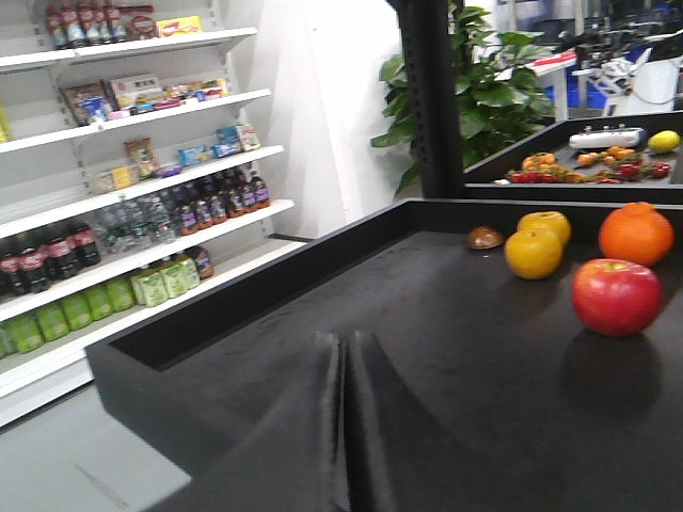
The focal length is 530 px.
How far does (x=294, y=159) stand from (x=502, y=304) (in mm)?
2402

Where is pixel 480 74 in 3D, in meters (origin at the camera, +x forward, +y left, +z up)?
(2.510, -0.669, 0.788)

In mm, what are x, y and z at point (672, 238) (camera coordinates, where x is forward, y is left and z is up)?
(790, -495, 3)

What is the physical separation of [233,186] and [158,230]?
457mm

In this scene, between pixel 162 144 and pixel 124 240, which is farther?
pixel 162 144

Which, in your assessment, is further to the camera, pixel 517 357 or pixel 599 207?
pixel 599 207

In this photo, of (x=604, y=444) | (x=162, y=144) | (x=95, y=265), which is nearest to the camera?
(x=604, y=444)

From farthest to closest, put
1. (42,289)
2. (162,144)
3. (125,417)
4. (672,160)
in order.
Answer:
(162,144) > (42,289) > (672,160) > (125,417)

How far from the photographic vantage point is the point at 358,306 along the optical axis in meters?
0.85

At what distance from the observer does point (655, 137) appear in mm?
1378

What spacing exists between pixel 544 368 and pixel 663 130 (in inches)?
47.27

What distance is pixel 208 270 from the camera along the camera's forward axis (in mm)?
2728

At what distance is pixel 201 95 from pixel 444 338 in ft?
7.21

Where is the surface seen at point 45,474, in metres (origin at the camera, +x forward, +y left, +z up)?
(1.734, 0.955, -0.762)

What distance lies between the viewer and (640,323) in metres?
0.61

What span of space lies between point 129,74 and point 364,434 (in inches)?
112.79

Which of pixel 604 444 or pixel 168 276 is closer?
pixel 604 444

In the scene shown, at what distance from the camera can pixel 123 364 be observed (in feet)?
2.15

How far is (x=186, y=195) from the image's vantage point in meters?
2.68

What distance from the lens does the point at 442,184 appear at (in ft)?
3.81

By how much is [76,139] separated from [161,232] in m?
0.57

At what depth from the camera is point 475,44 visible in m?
2.59

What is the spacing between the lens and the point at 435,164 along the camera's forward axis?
1.15 meters
